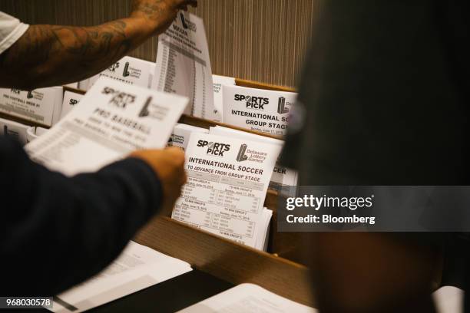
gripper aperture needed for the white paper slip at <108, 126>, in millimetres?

96 millimetres

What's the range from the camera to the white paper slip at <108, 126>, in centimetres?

107.1 centimetres

